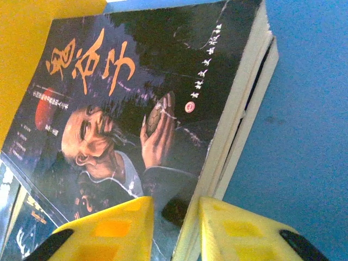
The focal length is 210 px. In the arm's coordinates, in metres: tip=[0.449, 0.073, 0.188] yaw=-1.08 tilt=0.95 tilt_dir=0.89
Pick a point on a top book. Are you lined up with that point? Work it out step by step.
Top book: at (136, 109)
Going straight down, the gripper lands at: (175, 206)
Gap right in the image ≈ -0.021 m
Gap up in the image ≈ 0.051 m
Image right, in the arm's axes = (cos(yaw), sin(yaw)) = (cos(-1.08), sin(-1.08)) = (0.471, -0.882)
Image up, in the arm's axes = (-sin(yaw), cos(yaw)) = (0.882, 0.471)
Move = gap right × image right + gap up × image up = -0.021 × (0.471, -0.882) + 0.051 × (0.882, 0.471) = (0.035, 0.043) m
Goal = tip + move = (0.449, 0.073) + (0.035, 0.043) = (0.484, 0.116) m
Distance to move = √(0.035² + 0.043²) = 0.055 m
Lined up (within 0.02 m)? 0.055 ≥ 0.02, so no
